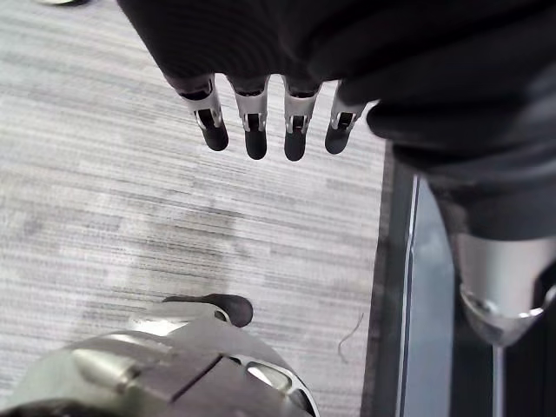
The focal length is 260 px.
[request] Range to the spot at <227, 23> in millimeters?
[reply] 66 millimetres from the camera.
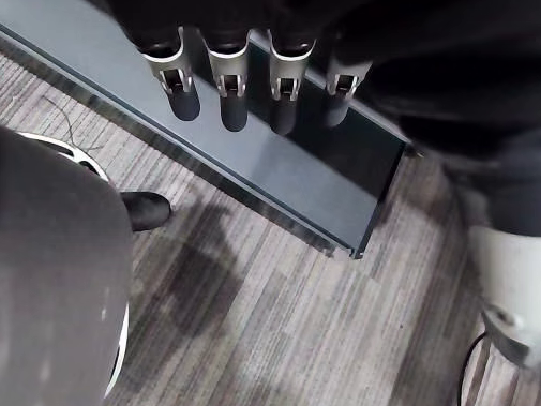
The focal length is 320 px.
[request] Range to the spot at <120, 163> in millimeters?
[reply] 577 millimetres from the camera.
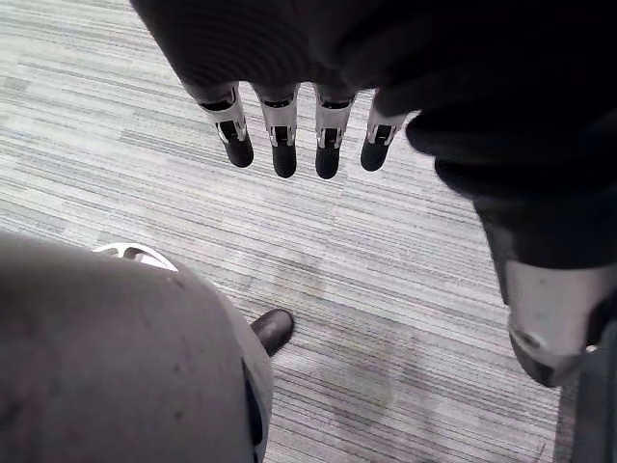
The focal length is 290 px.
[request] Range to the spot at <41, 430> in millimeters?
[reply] 80 millimetres from the camera.
